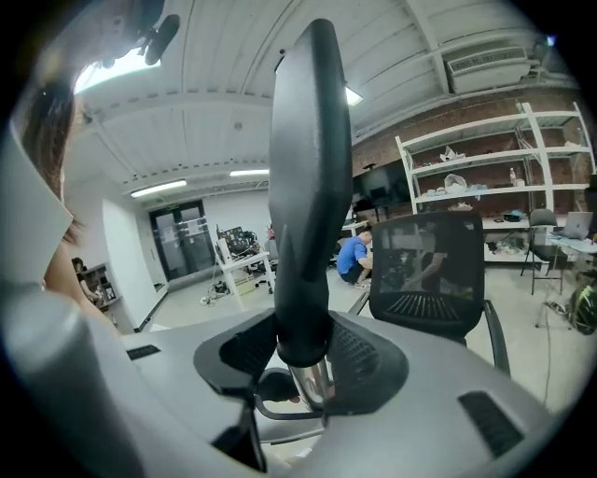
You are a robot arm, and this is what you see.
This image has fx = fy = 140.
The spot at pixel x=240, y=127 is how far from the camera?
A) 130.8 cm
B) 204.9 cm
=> B
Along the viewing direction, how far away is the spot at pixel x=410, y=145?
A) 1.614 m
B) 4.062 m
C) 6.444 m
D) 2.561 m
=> A
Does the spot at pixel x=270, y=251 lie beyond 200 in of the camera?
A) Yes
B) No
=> B
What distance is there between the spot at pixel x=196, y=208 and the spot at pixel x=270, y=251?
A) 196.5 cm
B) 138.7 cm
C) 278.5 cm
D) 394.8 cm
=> D
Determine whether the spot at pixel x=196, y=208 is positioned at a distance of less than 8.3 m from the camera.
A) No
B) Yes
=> B
